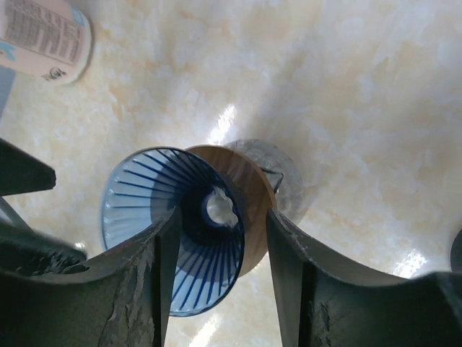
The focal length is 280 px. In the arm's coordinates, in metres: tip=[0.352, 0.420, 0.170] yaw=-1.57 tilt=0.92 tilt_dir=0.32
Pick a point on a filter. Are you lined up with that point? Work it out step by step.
Filter: pixel (156, 180)
Going straight down, the gripper lands at: (249, 205)
Offset right in the picture ≈ -0.057 m
Offset up in the picture ≈ 0.016 m
Picture right, in the arm's axes = (cos(yaw), sin(yaw)) = (cos(-1.57), sin(-1.57)) = (0.001, -1.000)
Picture up, in the arm's axes = (-sin(yaw), cos(yaw)) = (1.000, 0.001)
Move = offset right * picture right + offset up * picture up = -0.057 * (0.001, -1.000) + 0.016 * (1.000, 0.001) = (0.016, 0.057) m
Goal = tip + move = (0.352, 0.420) + (0.016, 0.057) = (0.368, 0.477) m
Distance to move = sqrt(0.016^2 + 0.057^2) = 0.059 m
Lined up (within 0.02 m)? 0.059 >= 0.02, so no
